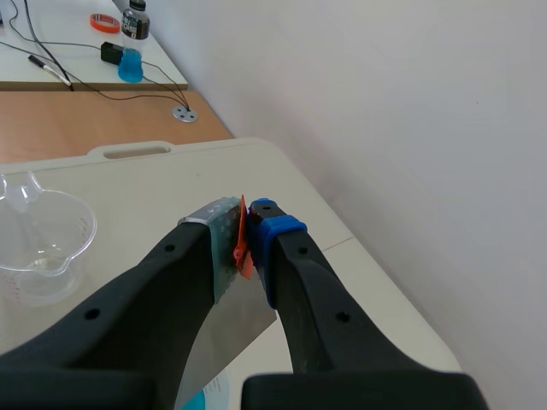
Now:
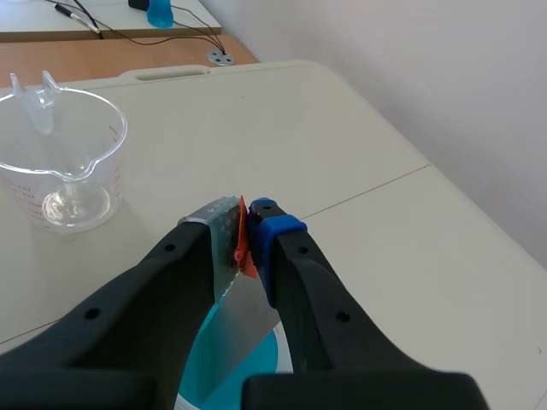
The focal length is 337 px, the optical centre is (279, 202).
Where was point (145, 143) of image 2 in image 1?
[109, 219]
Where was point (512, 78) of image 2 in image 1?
[420, 168]
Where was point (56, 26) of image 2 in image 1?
[29, 77]
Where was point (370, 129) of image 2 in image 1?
[306, 204]
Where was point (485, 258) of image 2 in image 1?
[388, 321]
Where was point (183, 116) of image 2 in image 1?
[144, 193]
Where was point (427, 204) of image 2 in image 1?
[346, 274]
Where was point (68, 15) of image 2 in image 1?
[41, 67]
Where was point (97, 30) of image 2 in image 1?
[69, 82]
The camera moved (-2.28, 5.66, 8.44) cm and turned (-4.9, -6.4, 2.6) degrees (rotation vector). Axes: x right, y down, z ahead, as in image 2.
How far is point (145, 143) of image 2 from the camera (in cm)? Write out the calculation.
In image 1: (109, 219)
Lens distortion: small
Corrected for the turn = (109, 219) rotated by (4.9, 6.4, -2.6) degrees = (154, 197)
Disparity in y = 197 − 143 = 54 px
Pixels from centre = 197 − 202 = -5 px
Depth = (focal length × move down − pixels from centre × move ahead) / disparity = (337 × 5.66 − (-5) × 8.44) / 54 = (1907.42 − (-42.2)) / 54 = 1949.62 / 54 = 36.1 cm
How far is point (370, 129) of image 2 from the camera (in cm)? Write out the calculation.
In image 1: (306, 204)
Lens distortion: small
Corrected for the turn = (306, 204) rotated by (4.9, 6.4, -2.6) degrees = (344, 173)
Disparity in y = 173 − 129 = 44 px
Pixels from centre = 173 − 202 = -29 px
Depth = (focal length × move down − pixels from centre × move ahead) / disparity = (337 × 5.66 − (-29) × 8.44) / 44 = (1907.42 − (-244.76)) / 44 = 2152.18 / 44 = 48.9 cm
